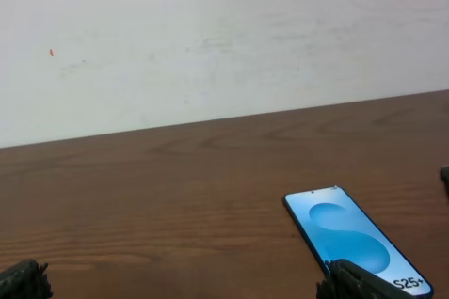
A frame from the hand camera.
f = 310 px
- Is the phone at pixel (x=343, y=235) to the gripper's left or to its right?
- right
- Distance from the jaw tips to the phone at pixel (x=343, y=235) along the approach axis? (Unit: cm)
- 17.7cm
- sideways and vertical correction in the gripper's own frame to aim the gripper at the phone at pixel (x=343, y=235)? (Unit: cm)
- 16.4cm right and 12.3cm down
